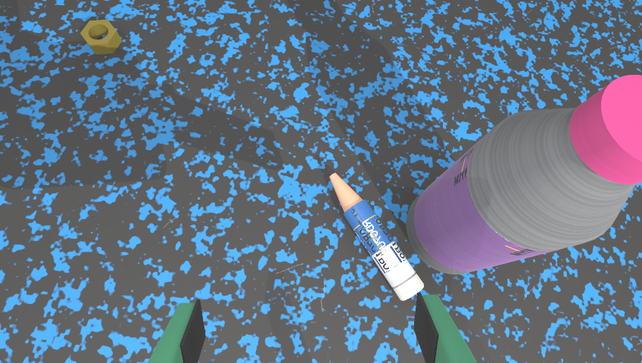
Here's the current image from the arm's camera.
Question: my fingertips and the nut at (99, 31): how far apart? In centimetres, please.
Answer: It's 24.1 centimetres.

Question: Ignoring left-right and up-down, how far ahead of the fingers along the approach axis is the bottle at (534, 184)? In centimetres, please.
Answer: 1.1 centimetres ahead.

Question: Is the marker at (376, 240) beyond where the jaws end up after a 18 centimetres advance along their pointing direction? (Y/N)
Answer: N

Question: How far must you still advance to be level with the spot at pixel (363, 175)? In centimetres, please.
Answer: Roughly 12.2 centimetres.

Question: From the jaws, how far left or right is the marker at (376, 240)? In centimetres, please.
Answer: 3.9 centimetres to the right.

